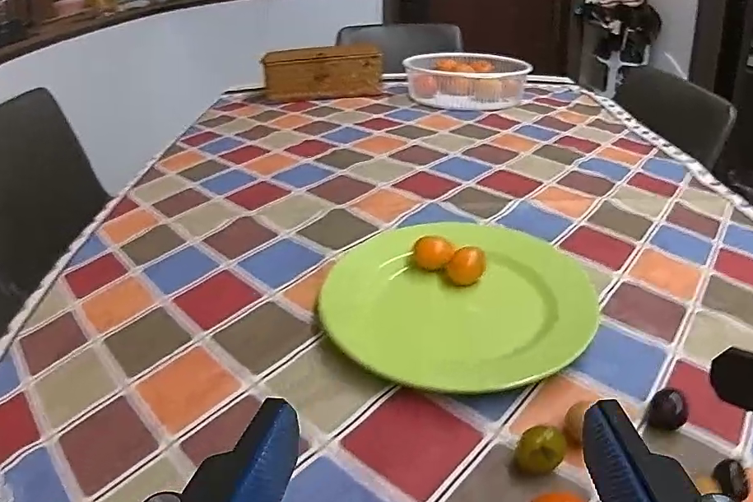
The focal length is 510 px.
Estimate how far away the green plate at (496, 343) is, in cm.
39.0
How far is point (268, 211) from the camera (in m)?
0.553
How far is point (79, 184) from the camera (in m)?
0.944
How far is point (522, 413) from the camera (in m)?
0.317
